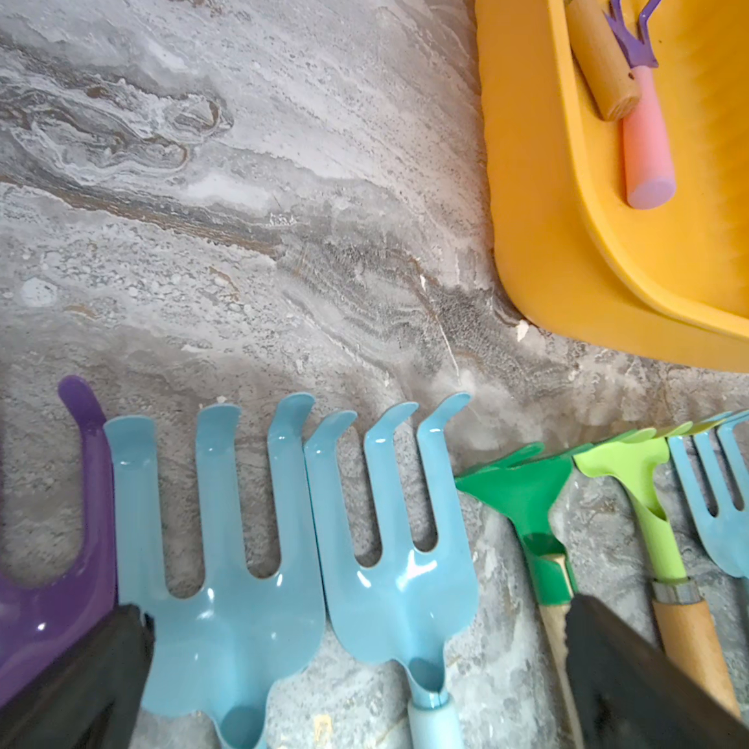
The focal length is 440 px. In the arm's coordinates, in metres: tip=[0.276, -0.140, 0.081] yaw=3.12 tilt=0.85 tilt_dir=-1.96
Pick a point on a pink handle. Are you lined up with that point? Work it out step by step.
Pink handle: pixel (648, 155)
Going straight down, the gripper lands at: (286, 580)
Offset right in the image ≈ 0.211 m
Offset up in the image ≈ 0.219 m
Image right, in the arm's axes = (cos(yaw), sin(yaw)) = (cos(3.12), sin(3.12)) = (-1.000, 0.022)
Image up, in the arm's axes = (-sin(yaw), cos(yaw)) = (-0.022, -1.000)
Move = offset right × image right + offset up × image up = 0.211 × (-1.000, 0.022) + 0.219 × (-0.022, -1.000) = (-0.216, -0.214) m
Goal = tip + move = (0.276, -0.140) + (-0.216, -0.214) = (0.060, -0.354) m
Length of the move = √((-0.216)² + (-0.214)²) = 0.304 m
Lined up (within 0.02 m)? 0.304 ≥ 0.02, so no
